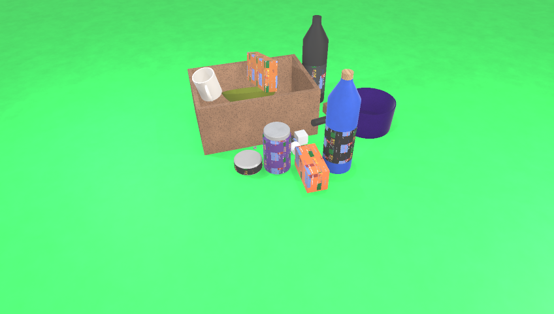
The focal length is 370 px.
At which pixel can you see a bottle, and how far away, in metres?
(341,124), 0.991 metres

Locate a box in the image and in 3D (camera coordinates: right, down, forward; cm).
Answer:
[262, 71], at (-4.5, -26.1, 114.1)

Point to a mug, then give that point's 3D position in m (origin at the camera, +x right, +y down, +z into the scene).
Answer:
(208, 87), at (-0.213, -0.215, 1.153)

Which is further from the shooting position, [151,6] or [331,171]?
[151,6]

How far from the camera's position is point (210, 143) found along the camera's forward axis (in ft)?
3.792

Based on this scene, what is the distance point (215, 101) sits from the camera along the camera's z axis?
1.350m

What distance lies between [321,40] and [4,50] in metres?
1.557

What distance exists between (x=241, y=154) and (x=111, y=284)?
19.21 inches

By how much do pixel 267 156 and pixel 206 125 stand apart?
20.8cm

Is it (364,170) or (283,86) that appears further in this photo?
(283,86)

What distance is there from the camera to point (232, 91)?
4.244 ft

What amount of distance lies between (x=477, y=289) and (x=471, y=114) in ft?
2.374

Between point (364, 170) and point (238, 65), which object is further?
point (238, 65)

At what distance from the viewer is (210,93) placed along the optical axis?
1186mm

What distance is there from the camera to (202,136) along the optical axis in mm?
1131

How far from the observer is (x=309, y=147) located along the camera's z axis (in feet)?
3.571

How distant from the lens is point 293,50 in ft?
5.722

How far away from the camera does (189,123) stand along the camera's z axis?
1.309 meters

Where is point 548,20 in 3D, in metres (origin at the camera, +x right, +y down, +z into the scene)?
(1.445, -0.725, 1.987)

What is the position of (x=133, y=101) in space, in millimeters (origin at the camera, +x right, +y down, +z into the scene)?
(-548, -213, 1426)
